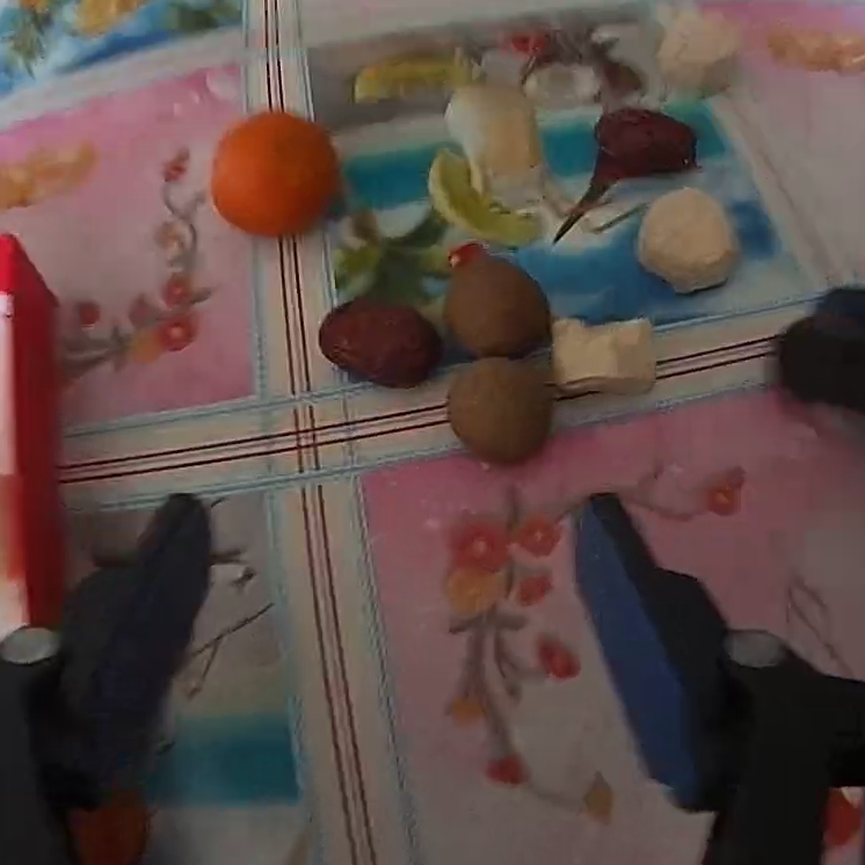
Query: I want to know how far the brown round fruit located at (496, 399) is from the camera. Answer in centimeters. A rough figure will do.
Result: 14 cm
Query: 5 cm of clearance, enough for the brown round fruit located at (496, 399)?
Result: Yep
